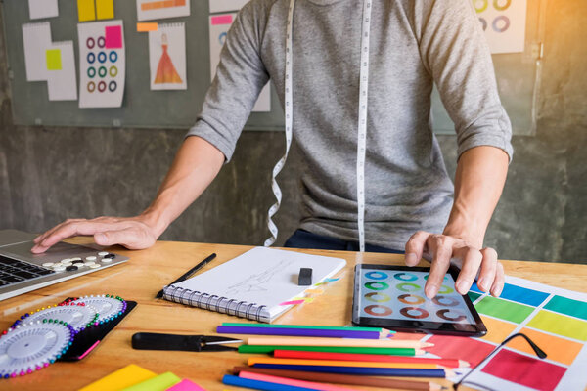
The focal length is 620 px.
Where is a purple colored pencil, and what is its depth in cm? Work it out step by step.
Location: (296, 331)
Endpoints: (216, 329), (379, 335)
Span in pixels = √((379 - 216)² + (335 - 329)²) = 163 px
Real span ≈ 15.8 cm
Depth = focal length · real span / span in pixels = 620 · 15.8 / 163 = 60.1 cm
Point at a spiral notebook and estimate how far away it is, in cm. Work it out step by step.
Location: (253, 282)
Endpoints: (165, 298), (345, 263)
Span in pixels = √((345 - 165)² + (298 - 263)²) = 183 px
Real span ≈ 21.2 cm
Depth = focal length · real span / span in pixels = 620 · 21.2 / 183 = 71.8 cm
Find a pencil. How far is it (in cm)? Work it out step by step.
Location: (364, 370)
Endpoints: (254, 365), (452, 374)
Span in pixels = √((452 - 254)² + (374 - 365)²) = 198 px
Real span ≈ 16.6 cm
Depth = focal length · real span / span in pixels = 620 · 16.6 / 198 = 52.0 cm
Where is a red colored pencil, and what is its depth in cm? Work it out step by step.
Location: (363, 358)
Endpoints: (273, 352), (467, 364)
Span in pixels = √((467 - 273)² + (364 - 352)²) = 194 px
Real span ≈ 17.1 cm
Depth = focal length · real span / span in pixels = 620 · 17.1 / 194 = 54.6 cm
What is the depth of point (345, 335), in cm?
56.8
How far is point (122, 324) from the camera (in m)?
0.628
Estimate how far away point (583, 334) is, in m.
0.590
